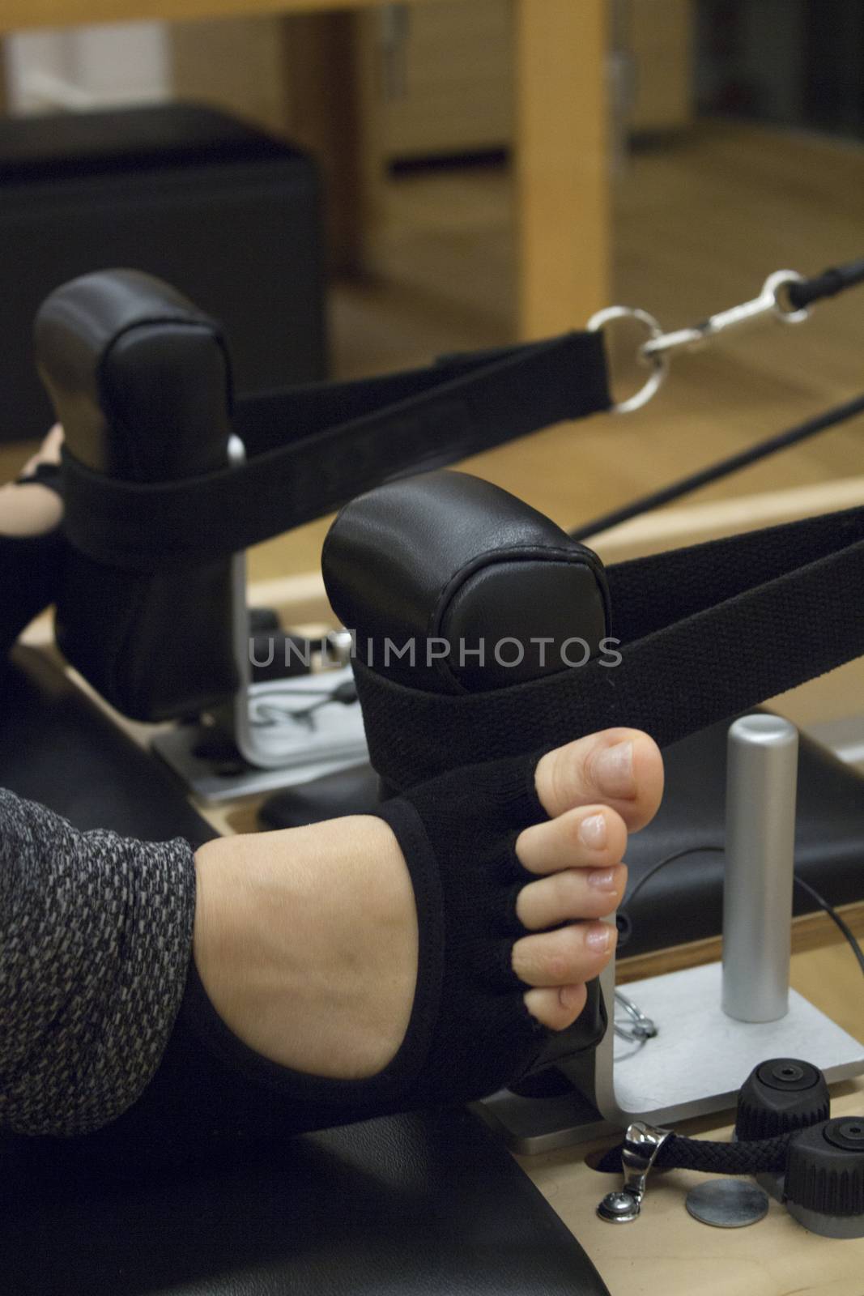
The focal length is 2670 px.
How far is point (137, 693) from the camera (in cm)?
105.4
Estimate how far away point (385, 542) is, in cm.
80.6
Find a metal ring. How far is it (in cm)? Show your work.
Position in the image: (656, 358)
Edge pixels: (622, 306), (648, 399)
Apparent size = √((648 − 622)² + (399 − 306)²) = 97 px
Actual size ≈ 4.1 cm
Depth = focal length × actual size ÷ apparent size = 2670 × 4.1 ÷ 97 = 112.9 cm
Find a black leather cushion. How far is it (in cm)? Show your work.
Position in the image: (142, 434)
Edge pixels: (122, 271), (161, 718)
Apparent size = √((161 − 122)² + (718 − 271)²) = 449 px
Actual size ≈ 17.4 cm
Depth = focal length × actual size ÷ apparent size = 2670 × 17.4 ÷ 449 = 103.5 cm
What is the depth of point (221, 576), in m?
1.057
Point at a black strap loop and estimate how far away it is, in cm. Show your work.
Position in the image: (332, 450)
Edge pixels: (71, 539), (604, 356)
Apparent size = √((604 − 71)² + (539 − 356)²) = 564 px
Actual size ≈ 22.7 cm
Depth = focal length × actual size ÷ apparent size = 2670 × 22.7 ÷ 564 = 107.5 cm
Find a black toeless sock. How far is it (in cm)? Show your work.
Position in the image: (444, 1010)
Edge pixels: (157, 1157), (546, 816)
Apparent size = √((546 − 157)² + (1157 − 816)²) = 517 px
Actual size ≈ 15.6 cm
Depth = focal length × actual size ÷ apparent size = 2670 × 15.6 ÷ 517 = 80.6 cm
